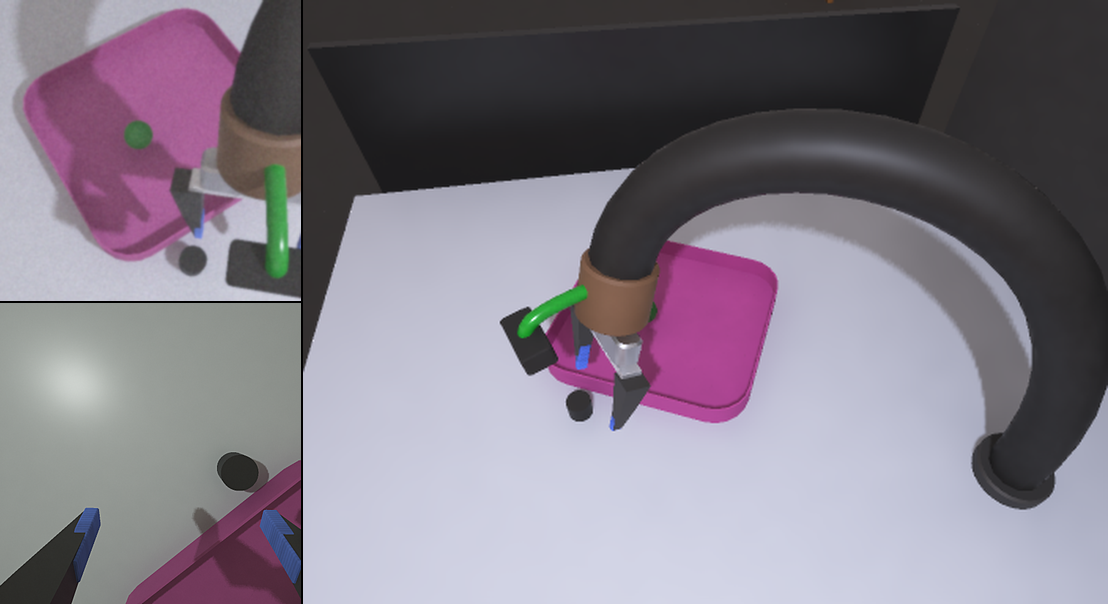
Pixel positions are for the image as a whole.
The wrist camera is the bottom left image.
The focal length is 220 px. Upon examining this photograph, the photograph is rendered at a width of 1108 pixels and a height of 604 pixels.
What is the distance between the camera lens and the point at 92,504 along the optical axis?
23.6 centimetres

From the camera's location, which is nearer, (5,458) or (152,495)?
(152,495)

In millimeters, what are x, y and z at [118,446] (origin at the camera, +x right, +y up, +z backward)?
(-32, 7, -226)

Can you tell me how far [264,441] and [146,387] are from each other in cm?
12.3

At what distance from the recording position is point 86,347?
221 millimetres

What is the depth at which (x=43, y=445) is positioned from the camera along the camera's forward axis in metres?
0.24

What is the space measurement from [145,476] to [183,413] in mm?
73

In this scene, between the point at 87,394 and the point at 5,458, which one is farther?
the point at 5,458

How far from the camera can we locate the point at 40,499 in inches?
9.65

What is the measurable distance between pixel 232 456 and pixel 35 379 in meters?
0.21

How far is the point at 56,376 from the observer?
0.23m

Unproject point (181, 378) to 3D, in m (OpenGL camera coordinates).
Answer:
(0.030, 0.071, -0.209)

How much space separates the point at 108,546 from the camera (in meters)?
0.24

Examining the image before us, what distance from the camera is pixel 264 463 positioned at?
0.20 meters

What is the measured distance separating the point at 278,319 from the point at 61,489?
264mm

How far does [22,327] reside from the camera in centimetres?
23.0

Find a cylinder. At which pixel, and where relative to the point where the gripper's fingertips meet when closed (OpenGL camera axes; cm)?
(237, 471), offset (5.6, 2.1, -5.9)
